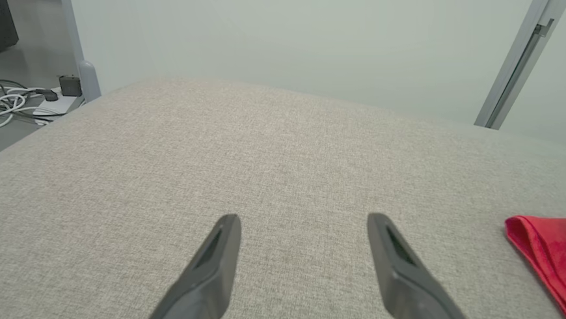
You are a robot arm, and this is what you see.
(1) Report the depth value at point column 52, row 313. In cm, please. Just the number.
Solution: 17.0
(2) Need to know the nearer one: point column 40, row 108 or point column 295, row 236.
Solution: point column 295, row 236
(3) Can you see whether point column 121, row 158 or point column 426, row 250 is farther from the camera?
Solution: point column 121, row 158
